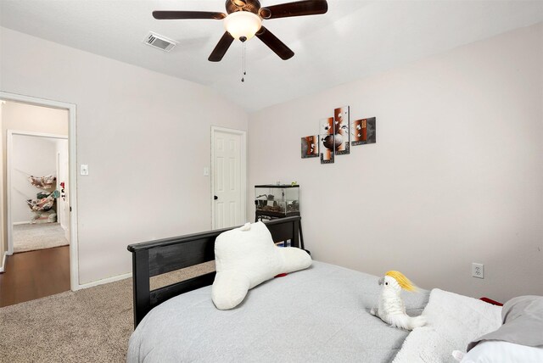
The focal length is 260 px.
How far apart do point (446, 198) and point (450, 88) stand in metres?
1.01

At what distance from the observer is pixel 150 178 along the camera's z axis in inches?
131

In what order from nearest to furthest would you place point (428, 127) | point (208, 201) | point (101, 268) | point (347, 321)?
point (347, 321) < point (428, 127) < point (101, 268) < point (208, 201)

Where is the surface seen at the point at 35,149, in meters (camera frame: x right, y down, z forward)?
(-6.19, -0.83, 6.78)

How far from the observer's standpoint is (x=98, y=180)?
294 cm

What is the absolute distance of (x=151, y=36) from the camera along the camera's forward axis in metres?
2.57

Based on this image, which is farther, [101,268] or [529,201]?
[101,268]

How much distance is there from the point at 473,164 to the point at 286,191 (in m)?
2.07

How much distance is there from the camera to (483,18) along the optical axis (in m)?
2.04

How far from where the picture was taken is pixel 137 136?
3.24 m

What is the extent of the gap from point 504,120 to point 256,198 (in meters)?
3.01

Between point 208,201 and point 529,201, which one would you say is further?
point 208,201

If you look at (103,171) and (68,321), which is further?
(103,171)

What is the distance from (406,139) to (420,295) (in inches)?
68.5

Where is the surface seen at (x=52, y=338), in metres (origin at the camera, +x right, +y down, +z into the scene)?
(-1.58, 1.14, 1.87)

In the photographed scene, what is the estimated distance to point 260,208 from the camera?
393 centimetres

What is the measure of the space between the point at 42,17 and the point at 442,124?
12.2 ft

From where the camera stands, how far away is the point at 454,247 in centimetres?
235

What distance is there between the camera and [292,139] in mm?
3758

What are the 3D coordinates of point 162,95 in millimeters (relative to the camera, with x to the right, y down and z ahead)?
(-1447, -1143, 3434)

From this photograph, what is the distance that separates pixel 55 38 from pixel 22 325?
8.66 ft

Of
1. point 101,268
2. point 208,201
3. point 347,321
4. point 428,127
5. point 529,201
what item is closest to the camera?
point 347,321

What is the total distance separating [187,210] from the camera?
369 centimetres
